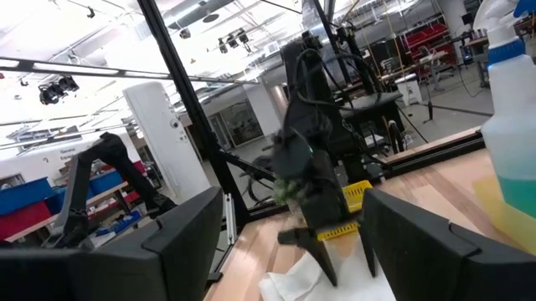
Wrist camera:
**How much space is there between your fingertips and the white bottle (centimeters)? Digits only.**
35.3

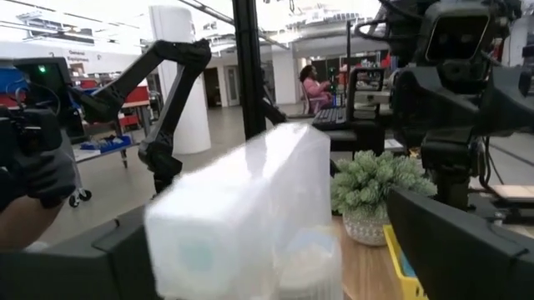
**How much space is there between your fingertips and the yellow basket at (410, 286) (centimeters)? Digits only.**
25.9

